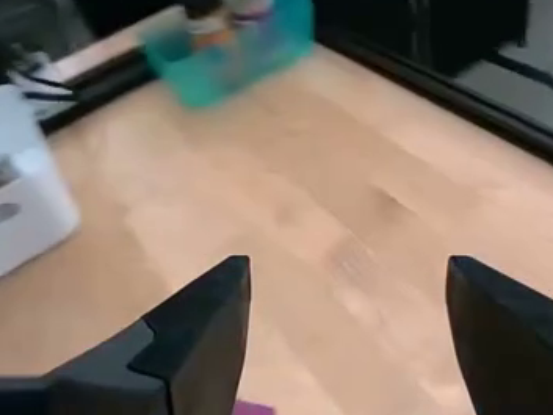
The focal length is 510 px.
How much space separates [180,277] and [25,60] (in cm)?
41.9

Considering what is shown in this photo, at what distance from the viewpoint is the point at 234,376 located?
0.298ft

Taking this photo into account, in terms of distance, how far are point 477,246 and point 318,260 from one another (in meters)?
0.117

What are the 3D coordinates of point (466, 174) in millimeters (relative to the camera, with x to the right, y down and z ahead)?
(157, -27, 411)

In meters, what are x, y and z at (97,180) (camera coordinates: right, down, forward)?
(-0.184, -0.028, 0.531)

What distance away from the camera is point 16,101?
0.553 metres

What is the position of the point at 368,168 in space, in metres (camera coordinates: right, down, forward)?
(0.082, -0.035, 0.444)

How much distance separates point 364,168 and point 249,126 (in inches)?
5.73

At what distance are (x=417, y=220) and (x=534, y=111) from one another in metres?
1.521

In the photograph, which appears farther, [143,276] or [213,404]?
[143,276]

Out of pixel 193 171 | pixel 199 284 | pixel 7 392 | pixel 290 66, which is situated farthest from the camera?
pixel 290 66

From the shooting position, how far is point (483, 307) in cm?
8.5

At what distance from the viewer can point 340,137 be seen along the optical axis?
48.3 cm

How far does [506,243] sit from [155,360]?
0.346 metres

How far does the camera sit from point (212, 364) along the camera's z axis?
76 mm

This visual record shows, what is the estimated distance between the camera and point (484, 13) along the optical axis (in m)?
1.751

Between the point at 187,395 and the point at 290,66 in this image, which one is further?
the point at 290,66

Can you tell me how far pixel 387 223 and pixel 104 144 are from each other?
13.50 inches

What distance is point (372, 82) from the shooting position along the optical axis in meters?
0.530

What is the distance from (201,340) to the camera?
7.0cm

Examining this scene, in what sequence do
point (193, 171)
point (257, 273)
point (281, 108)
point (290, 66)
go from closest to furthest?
1. point (257, 273)
2. point (193, 171)
3. point (281, 108)
4. point (290, 66)

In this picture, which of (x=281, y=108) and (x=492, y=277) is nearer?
(x=492, y=277)

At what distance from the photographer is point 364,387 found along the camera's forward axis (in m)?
0.315
